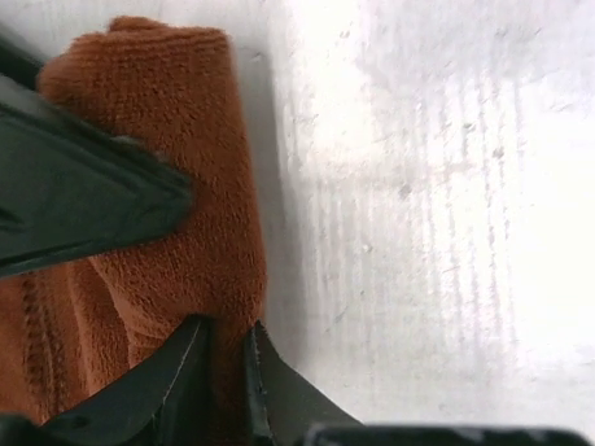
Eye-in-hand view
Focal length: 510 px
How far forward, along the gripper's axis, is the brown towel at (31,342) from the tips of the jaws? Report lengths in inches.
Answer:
0.7
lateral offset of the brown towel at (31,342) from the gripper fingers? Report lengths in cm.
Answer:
left 7.6
